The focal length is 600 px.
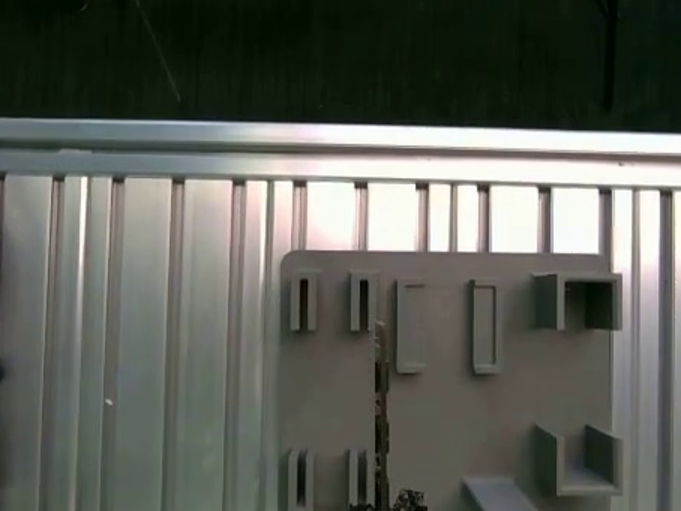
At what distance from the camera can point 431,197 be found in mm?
385

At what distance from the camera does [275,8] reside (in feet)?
3.96

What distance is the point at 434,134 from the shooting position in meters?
0.39

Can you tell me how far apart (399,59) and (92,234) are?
3.077 ft

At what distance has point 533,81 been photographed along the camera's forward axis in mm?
1192

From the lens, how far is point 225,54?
1.20m

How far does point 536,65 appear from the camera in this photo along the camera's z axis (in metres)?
1.20

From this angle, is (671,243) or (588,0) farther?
(588,0)

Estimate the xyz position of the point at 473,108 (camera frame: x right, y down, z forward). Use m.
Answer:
(0.262, -0.290, 1.187)

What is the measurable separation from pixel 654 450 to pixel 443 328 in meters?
0.16

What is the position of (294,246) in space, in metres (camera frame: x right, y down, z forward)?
(-0.029, -0.006, 0.383)

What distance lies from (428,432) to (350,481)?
5.8cm

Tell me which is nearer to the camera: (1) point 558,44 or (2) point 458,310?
(2) point 458,310

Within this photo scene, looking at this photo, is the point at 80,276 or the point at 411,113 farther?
the point at 411,113

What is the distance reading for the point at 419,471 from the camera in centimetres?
36.6

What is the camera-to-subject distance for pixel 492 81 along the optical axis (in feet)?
3.91

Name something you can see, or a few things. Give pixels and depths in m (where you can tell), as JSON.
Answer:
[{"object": "grey holder block", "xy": [449, 408], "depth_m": 0.368}, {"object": "ram", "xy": [381, 408]}]

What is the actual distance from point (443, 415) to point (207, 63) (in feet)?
3.32
